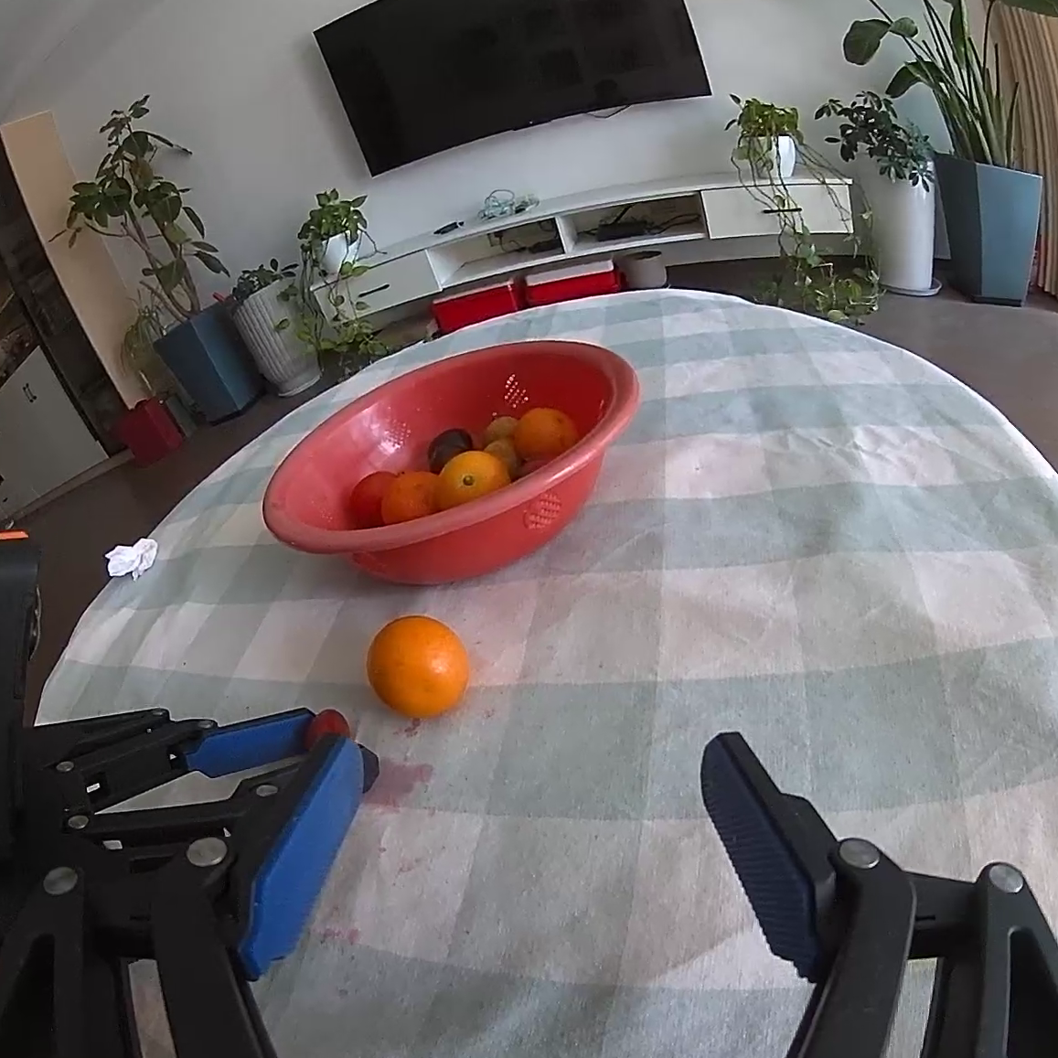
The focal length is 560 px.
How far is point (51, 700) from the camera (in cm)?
30.7
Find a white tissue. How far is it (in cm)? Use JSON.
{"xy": [126, 559], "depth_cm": 37.8}
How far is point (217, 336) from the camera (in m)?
2.05
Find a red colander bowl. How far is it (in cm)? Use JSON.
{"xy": [386, 431], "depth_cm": 33.7}
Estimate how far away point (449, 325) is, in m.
2.09
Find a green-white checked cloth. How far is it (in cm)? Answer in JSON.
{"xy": [817, 550], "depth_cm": 21.2}
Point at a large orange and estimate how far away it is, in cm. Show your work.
Position in the image: (416, 658)
Edge pixels: (417, 615), (417, 718)
Size in pixels = 718 − 615 = 103 px
True size ≈ 3.8 cm
Depth = focal length × true size ÷ size in pixels = 560 × 3.8 ÷ 103 = 20.7 cm
